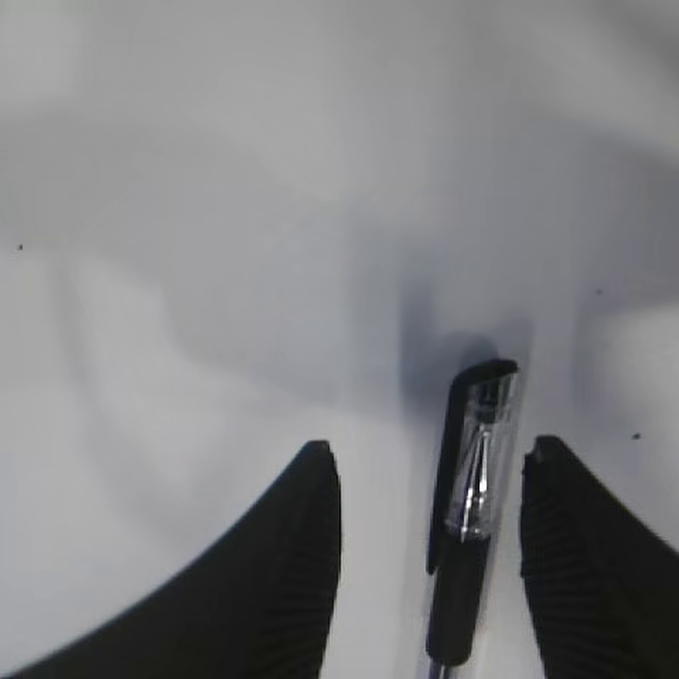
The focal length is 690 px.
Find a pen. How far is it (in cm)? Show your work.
Pixel: (476, 467)
Endpoints: (432, 512), (497, 523)
Apparent size = √((497 − 432)² + (523 − 512)²) = 66 px
Actual size ≈ 1.4 cm
Depth = focal length × actual size ÷ apparent size = 690 × 1.4 ÷ 66 = 14.6 cm
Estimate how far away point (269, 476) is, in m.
0.159
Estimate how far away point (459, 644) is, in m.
0.150
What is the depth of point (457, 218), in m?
0.136
